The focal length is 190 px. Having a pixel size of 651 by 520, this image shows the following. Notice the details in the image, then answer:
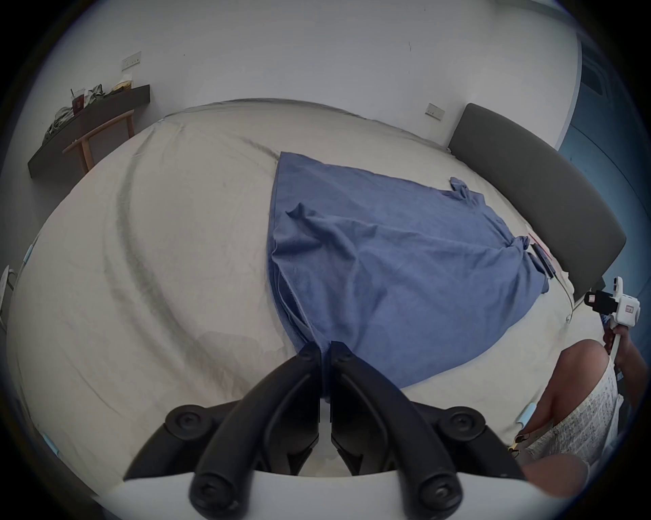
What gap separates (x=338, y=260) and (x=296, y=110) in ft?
3.069

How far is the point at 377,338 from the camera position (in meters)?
0.148

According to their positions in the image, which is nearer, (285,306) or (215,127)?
(285,306)

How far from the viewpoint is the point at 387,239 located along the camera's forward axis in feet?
0.728

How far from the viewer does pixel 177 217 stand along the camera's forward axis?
7.09 inches

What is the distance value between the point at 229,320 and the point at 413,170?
0.540 m

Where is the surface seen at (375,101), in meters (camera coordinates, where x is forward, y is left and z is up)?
(0.963, -0.327, 1.053)

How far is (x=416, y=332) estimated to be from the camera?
0.518 feet

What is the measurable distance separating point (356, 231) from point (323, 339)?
0.127m

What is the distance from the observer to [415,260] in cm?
21.3

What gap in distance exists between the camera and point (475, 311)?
0.608 feet

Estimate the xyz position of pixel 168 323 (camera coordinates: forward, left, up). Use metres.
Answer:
(0.112, 0.121, -0.048)

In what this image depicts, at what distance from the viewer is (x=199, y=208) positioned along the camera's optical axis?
197 millimetres

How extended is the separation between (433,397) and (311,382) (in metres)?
0.127

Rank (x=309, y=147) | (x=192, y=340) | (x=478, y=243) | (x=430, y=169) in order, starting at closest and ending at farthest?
1. (x=192, y=340)
2. (x=478, y=243)
3. (x=309, y=147)
4. (x=430, y=169)

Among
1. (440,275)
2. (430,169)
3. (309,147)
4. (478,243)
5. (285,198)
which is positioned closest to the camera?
(440,275)

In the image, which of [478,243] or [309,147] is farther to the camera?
[309,147]

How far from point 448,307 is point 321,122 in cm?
74.0

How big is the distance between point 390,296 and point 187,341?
178mm

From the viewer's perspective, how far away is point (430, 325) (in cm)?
16.5

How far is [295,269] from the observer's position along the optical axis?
6.73 inches

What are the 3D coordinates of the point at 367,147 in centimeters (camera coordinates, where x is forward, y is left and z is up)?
(49.1, -12.2, 32.9)

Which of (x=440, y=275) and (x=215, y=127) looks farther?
(x=215, y=127)
